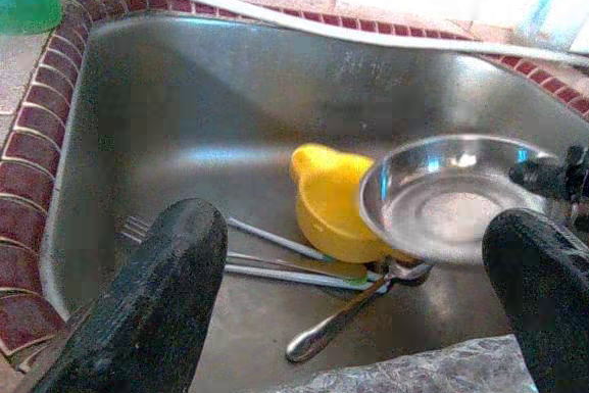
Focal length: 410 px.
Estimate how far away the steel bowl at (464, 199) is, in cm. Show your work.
Real size ≈ 13.0 cm
Edges: (360, 204), (539, 196)
Apparent size = √((539 − 360)² + (204 − 196)²) = 179 px
Depth = focal length × real size ÷ apparent size = 410 × 13.0 ÷ 179 = 29.8 cm
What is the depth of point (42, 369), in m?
0.05
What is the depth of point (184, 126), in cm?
36.5
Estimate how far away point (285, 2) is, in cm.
38.2
